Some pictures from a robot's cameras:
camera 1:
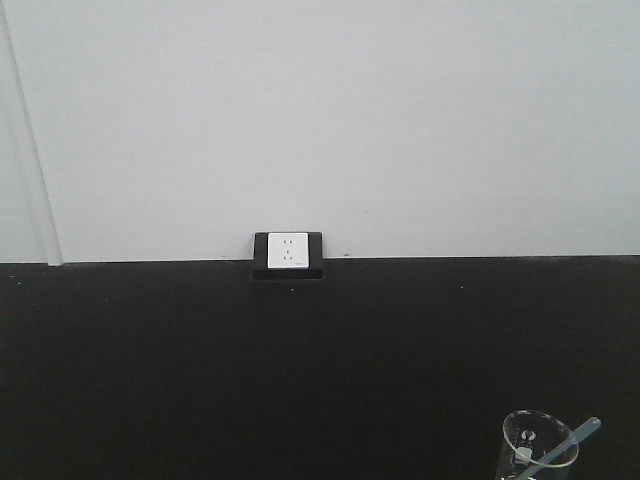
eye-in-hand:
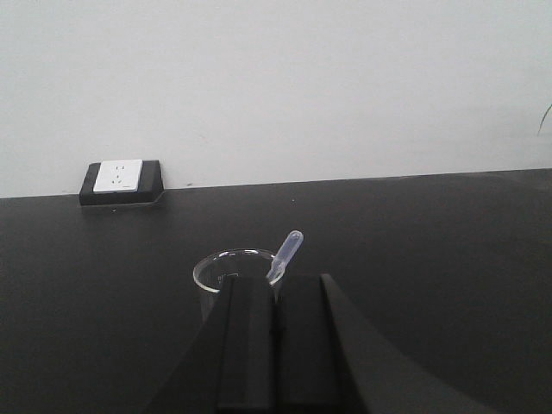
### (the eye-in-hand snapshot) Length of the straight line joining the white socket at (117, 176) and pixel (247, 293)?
It comes to 0.825 m.

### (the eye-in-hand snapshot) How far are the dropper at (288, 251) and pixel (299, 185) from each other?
About 0.563 m, straight-line.

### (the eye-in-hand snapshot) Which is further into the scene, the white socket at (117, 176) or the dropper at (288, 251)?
That would be the white socket.

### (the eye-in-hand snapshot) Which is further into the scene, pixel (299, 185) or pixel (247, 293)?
Farther: pixel (299, 185)

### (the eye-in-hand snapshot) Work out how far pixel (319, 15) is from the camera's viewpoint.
Somewhere near 0.830 m.

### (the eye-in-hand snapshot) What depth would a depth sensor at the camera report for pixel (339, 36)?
That's 0.842 m.

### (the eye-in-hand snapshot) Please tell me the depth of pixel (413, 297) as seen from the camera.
0.459 m or so.

